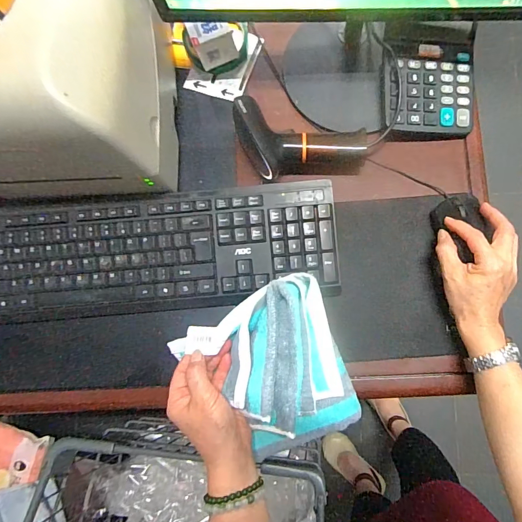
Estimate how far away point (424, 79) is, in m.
0.448
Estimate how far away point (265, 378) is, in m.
0.365
